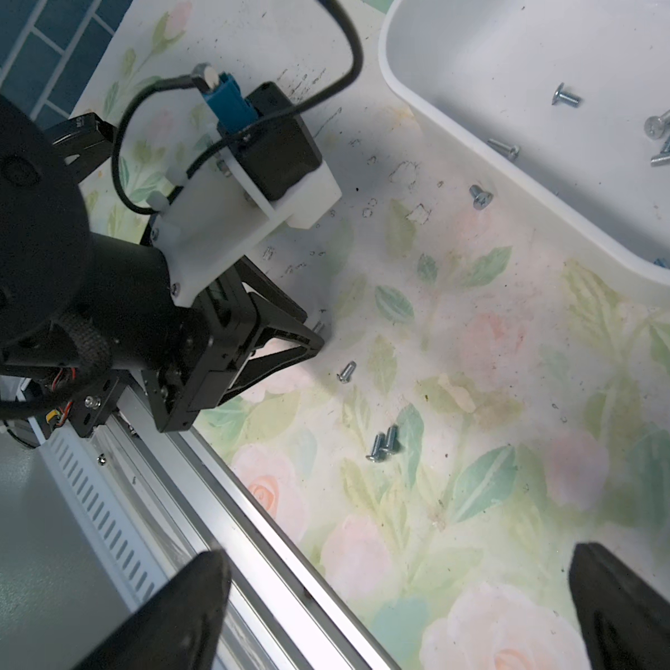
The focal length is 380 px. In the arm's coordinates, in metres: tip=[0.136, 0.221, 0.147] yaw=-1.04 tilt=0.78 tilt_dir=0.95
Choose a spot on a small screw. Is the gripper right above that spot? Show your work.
Small screw: pixel (560, 96)
Where the gripper would land: (479, 492)
Gap right in the image ≈ 0.066 m
Gap up in the image ≈ 0.233 m
Image right, in the arm's axes = (cos(yaw), sin(yaw)) = (cos(-1.04), sin(-1.04)) = (0.506, -0.862)
Image up, in the arm's axes = (-sin(yaw), cos(yaw)) = (0.862, 0.506)
Move = gap right · image right + gap up · image up = 0.066 · (0.506, -0.862) + 0.233 · (0.862, 0.506) = (0.234, 0.061) m
New position = tip + move = (0.136, 0.221) + (0.234, 0.061) = (0.370, 0.282) m
Distance to move = √(0.234² + 0.061²) = 0.242 m
Lined up (within 0.02 m)? 0.242 ≥ 0.02, so no
